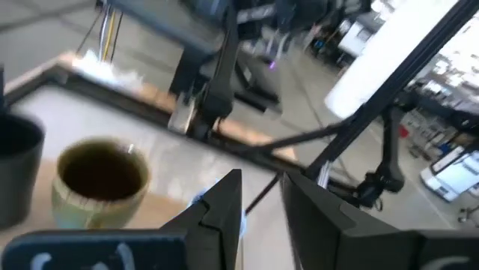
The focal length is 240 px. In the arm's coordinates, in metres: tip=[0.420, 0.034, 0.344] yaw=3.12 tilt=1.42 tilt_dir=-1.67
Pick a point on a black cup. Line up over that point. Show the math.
Black cup: pixel (22, 135)
Going straight down, the gripper lands: below the image
Error right in the image ≈ -0.199 m
Error up in the image ≈ 0.143 m
Image right, in the arm's axes = (cos(yaw), sin(yaw)) = (cos(3.12), sin(3.12)) = (-1.000, 0.022)
Image up, in the arm's axes = (-sin(yaw), cos(yaw)) = (-0.022, -1.000)
Move = error right × image right + error up × image up = -0.199 × (-1.000, 0.022) + 0.143 × (-0.022, -1.000) = (0.196, -0.147) m
Goal = tip + move = (0.420, 0.034) + (0.196, -0.147) = (0.616, -0.113) m
Length of the move = √(0.196² + (-0.147)²) = 0.245 m
Lined up before moving (within 0.02 m)? 0.245 ≥ 0.02, so no
